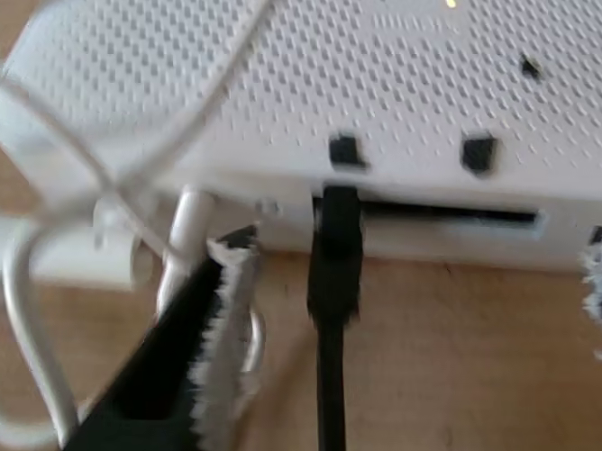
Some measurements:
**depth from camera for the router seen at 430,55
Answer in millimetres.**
148 mm

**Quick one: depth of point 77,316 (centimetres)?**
15 cm

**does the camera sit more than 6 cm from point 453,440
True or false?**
true

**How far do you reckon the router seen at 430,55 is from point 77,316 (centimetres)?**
11 cm

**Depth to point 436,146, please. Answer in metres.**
0.14 m

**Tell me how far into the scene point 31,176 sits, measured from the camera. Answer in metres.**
0.15 m

